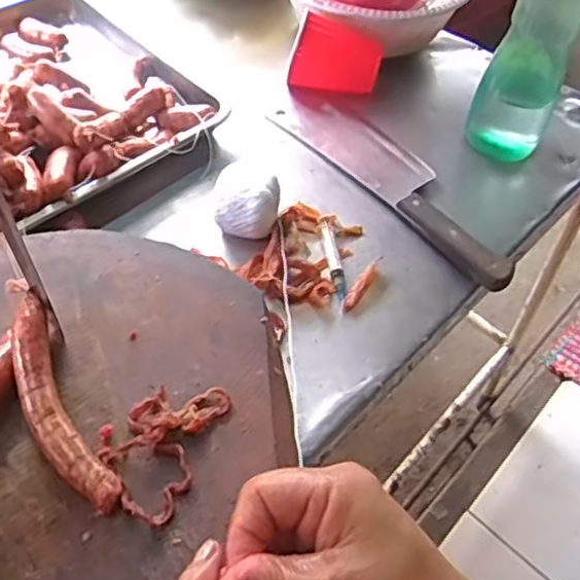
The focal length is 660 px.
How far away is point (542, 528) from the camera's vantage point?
1.200m

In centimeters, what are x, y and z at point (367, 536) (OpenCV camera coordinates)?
(3.2, 10.0, 28.8)

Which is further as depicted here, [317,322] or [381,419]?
[381,419]

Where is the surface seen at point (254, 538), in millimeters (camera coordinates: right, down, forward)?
(-15, 104, 298)

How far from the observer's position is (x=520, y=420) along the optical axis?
4.387 ft

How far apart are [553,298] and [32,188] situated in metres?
1.315

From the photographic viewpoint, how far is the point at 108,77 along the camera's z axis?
827 millimetres

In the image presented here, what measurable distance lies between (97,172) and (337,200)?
26.0 centimetres

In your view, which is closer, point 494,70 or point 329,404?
point 329,404

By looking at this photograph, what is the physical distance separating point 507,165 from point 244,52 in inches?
18.43

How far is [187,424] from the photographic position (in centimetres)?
45.6

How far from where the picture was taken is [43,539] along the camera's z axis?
0.415m

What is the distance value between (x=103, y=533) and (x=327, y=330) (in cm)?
27.6

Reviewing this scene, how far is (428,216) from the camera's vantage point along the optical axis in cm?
68.2

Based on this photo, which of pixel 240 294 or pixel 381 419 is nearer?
pixel 240 294

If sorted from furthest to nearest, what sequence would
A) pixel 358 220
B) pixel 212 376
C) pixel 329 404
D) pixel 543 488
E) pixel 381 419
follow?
pixel 381 419, pixel 543 488, pixel 358 220, pixel 329 404, pixel 212 376

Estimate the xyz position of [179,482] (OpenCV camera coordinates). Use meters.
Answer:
(-0.069, 0.118, 0.434)

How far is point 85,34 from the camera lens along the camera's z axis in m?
0.870

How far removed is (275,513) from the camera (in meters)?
0.301

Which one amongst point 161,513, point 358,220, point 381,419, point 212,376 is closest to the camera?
point 161,513

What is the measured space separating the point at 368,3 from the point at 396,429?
84.6cm

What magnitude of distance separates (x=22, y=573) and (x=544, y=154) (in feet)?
2.196

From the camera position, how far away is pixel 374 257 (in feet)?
2.216
